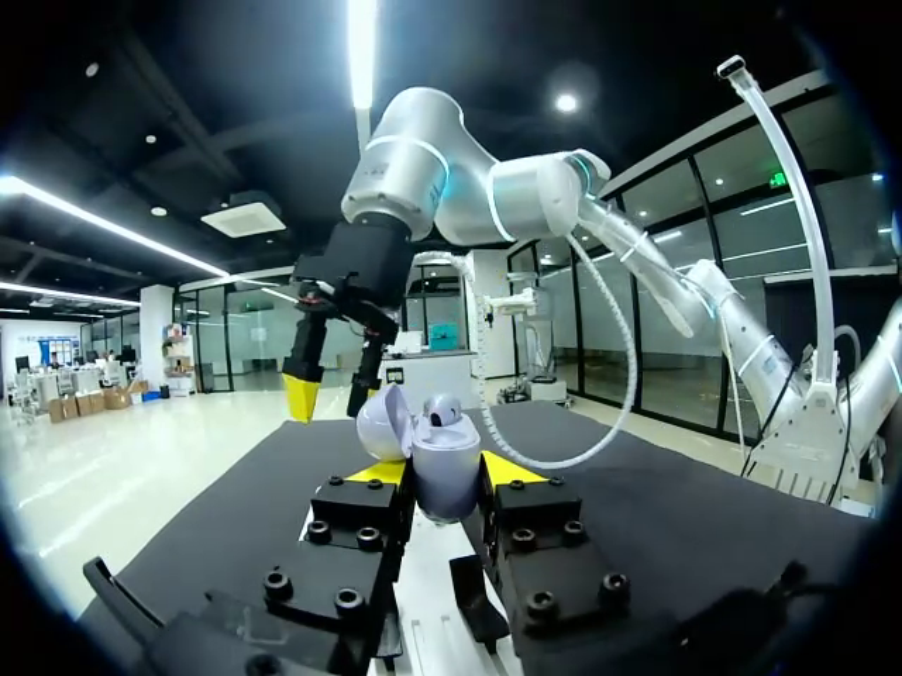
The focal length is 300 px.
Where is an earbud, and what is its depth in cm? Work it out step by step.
Position in the image: (443, 407)
Edge pixels: (423, 409), (460, 409)
Apparent size = 460 - 423 = 37 px
Physical size ≈ 1.5 cm
Distance from the camera = focal length · physical size / apparent size = 300 · 1.5 / 37 = 12.2 cm
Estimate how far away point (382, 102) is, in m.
1.621
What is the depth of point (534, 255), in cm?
415.2
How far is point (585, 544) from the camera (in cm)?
6.5
